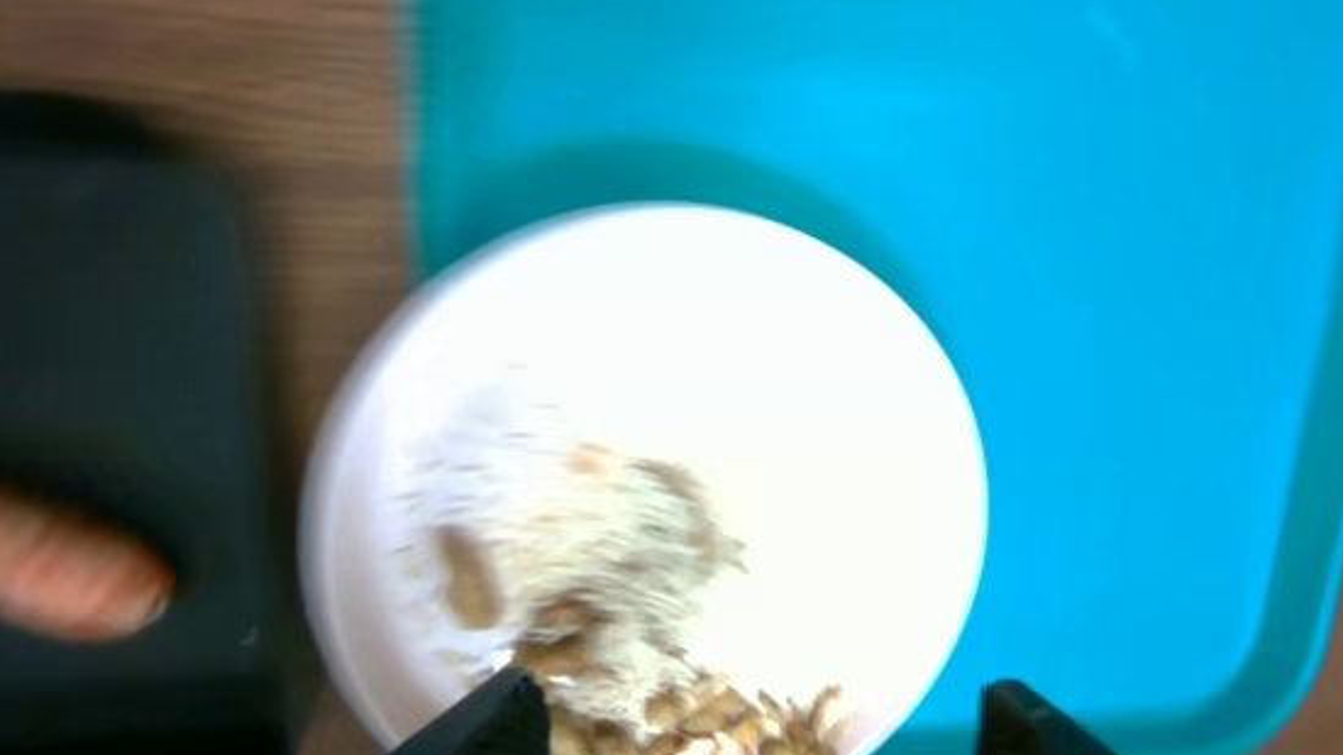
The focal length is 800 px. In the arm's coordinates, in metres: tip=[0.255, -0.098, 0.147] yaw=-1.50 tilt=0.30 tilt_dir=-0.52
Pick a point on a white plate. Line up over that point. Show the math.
White plate: at (716, 343)
Where the gripper would land: (681, 447)
Offset right in the picture ≈ 0.010 m
Offset up in the picture ≈ 0.030 m
Picture right, in the arm's axes = (cos(yaw), sin(yaw)) = (cos(-1.50), sin(-1.50)) = (0.071, -0.997)
Picture up, in the arm's axes = (-sin(yaw), cos(yaw)) = (0.997, 0.071)
Move = offset right × picture right + offset up × picture up = 0.010 × (0.071, -0.997) + 0.030 × (0.997, 0.071) = (0.031, -0.008) m
New position = tip + move = (0.255, -0.098) + (0.031, -0.008) = (0.286, -0.106) m
Distance to move = √(0.031² + (-0.008)²) = 0.032 m
Lined up already (within 0.02 m)? 0.032 ≥ 0.02, so no
